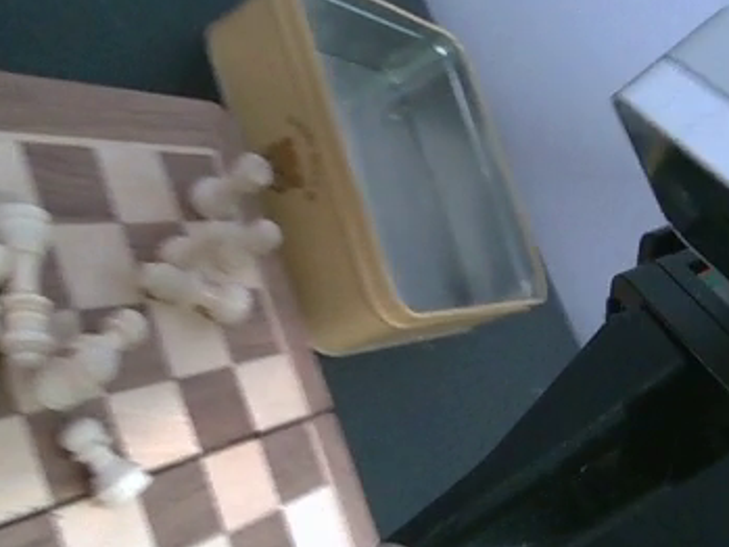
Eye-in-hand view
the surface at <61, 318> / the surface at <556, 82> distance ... 53 centimetres
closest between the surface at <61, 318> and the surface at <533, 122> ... the surface at <61, 318>
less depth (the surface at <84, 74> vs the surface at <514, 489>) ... the surface at <514, 489>
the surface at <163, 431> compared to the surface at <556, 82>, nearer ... the surface at <163, 431>
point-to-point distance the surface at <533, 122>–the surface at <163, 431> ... 51 centimetres
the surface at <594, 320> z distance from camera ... 72 centimetres
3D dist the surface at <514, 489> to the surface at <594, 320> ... 59 centimetres
